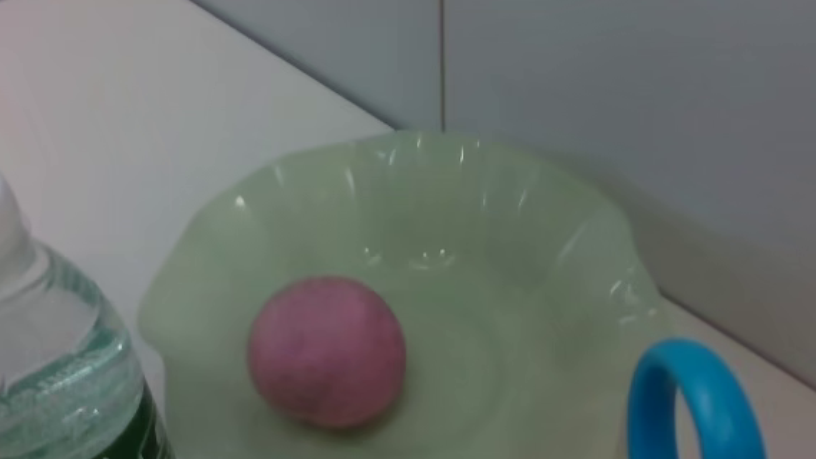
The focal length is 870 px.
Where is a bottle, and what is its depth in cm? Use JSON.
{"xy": [36, 373], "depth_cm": 26.1}
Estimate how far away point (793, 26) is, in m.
0.300
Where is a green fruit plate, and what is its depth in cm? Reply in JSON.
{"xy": [508, 270], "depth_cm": 41.5}
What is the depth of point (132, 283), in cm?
45.0
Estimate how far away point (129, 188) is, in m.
0.506
